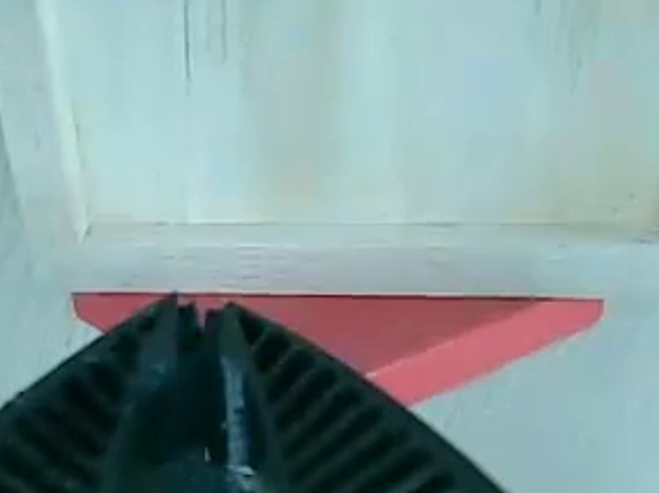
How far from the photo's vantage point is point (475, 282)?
7.59 inches

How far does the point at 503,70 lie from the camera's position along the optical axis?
170 mm

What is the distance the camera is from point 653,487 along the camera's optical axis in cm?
21.9

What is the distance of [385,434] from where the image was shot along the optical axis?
0.104 meters

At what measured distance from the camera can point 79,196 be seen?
18.5 cm

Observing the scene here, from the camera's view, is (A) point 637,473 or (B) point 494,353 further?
(A) point 637,473

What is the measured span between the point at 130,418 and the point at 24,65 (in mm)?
86

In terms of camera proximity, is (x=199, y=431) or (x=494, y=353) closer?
(x=199, y=431)

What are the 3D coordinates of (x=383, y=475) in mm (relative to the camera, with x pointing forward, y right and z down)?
(99, 5, 21)

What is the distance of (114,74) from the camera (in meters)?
0.172

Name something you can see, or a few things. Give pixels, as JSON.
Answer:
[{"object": "red triangle", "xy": [392, 332]}]

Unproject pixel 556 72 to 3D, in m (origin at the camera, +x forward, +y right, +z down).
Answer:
(0.170, 0.037, -0.028)

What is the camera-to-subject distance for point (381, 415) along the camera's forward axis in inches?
4.19

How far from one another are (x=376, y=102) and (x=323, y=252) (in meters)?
0.031

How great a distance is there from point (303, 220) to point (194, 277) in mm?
23

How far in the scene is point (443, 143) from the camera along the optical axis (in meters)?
0.178

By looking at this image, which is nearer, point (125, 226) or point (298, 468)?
point (298, 468)

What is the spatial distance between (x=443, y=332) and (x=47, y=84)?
0.264ft
